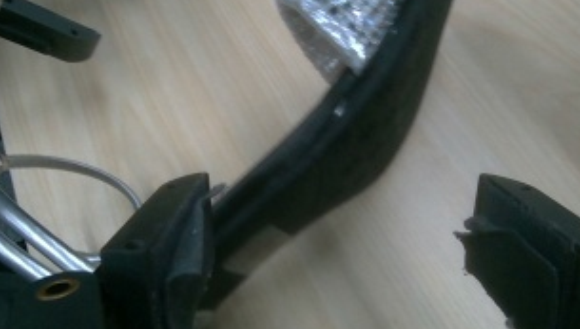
Given 300 millimetres, is the black sandal located at (358, 134) nearer the camera than that? Write 1 for yes and 0 for no. Answer "none" if you can't see it.
Answer:
1
Checking: how far is the spot at pixel (309, 137) from my camera right now in mm? A rough figure will do. Leave out the unit.
Answer:
112
Give a pixel on the glittering rhinestone strap, and its distance along the optical axis in mm. Answer "none" if you can't see it.
Answer:
(339, 0), 116 millimetres
